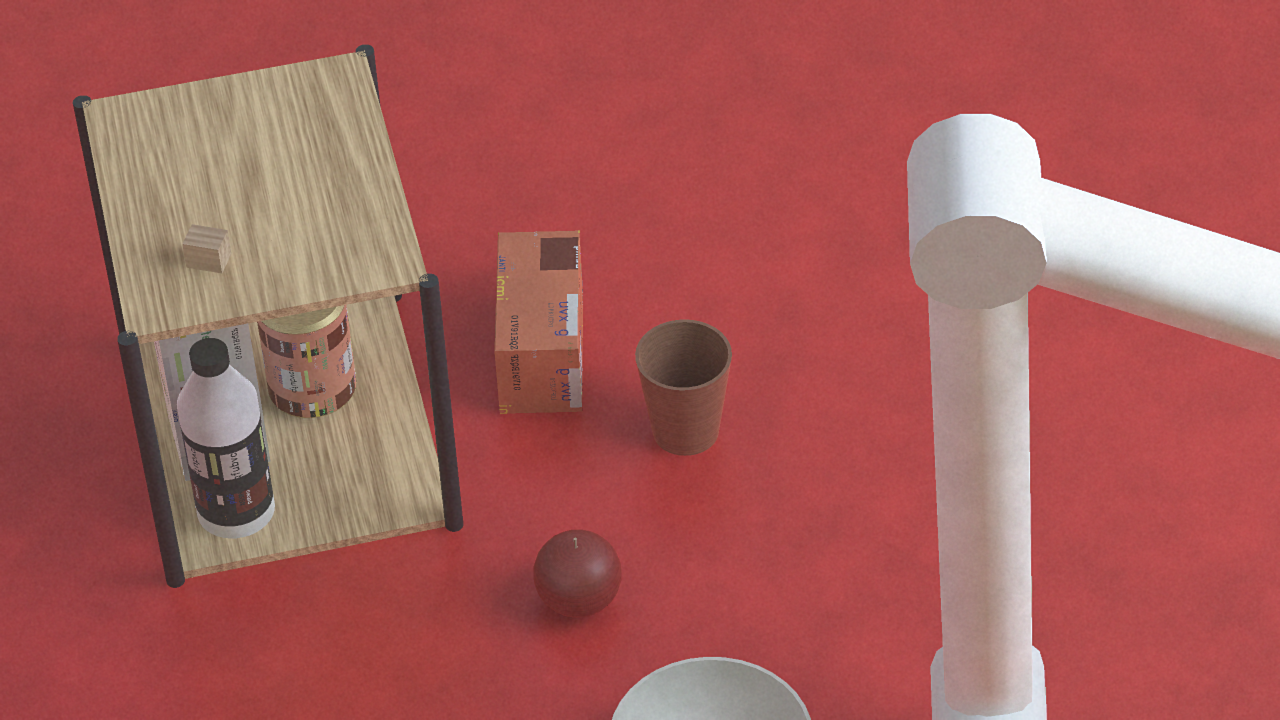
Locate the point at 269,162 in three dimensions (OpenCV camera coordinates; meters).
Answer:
(-0.288, -0.154, 2.721)

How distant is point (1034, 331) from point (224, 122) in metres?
0.71

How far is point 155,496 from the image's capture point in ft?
8.92

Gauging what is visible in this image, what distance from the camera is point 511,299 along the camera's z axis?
2899mm

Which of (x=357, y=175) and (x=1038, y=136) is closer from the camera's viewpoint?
(x=357, y=175)

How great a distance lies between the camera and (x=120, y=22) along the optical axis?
326.6 cm

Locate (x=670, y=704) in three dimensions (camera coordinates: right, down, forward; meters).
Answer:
(0.023, 0.264, 2.681)

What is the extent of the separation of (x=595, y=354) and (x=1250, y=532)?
568 mm

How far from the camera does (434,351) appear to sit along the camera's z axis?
2.67m

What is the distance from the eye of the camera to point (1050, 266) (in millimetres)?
2180

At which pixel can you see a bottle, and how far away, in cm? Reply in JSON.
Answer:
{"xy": [224, 444], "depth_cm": 273.9}

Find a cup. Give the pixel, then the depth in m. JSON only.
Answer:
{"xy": [684, 383], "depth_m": 2.897}

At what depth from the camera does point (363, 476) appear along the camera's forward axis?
2.86 meters

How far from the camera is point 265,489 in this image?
2.81 metres

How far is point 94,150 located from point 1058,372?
0.82 m

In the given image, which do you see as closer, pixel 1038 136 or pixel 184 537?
pixel 184 537

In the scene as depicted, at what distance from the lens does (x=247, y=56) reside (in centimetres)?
322.9

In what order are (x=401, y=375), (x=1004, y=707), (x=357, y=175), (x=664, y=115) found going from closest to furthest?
(x=1004, y=707)
(x=357, y=175)
(x=401, y=375)
(x=664, y=115)

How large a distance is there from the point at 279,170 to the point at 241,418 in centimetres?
19.6
